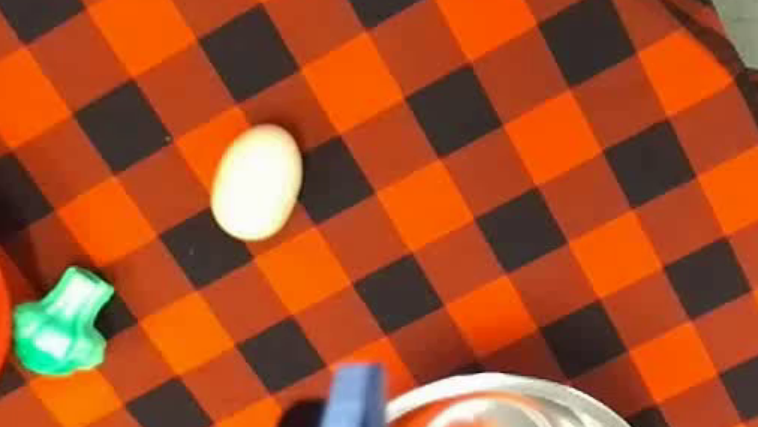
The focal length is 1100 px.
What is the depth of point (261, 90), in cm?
58.2
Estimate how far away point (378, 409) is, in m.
0.143
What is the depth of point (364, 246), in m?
0.619
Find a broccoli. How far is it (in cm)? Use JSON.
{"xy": [62, 325], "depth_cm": 58.9}
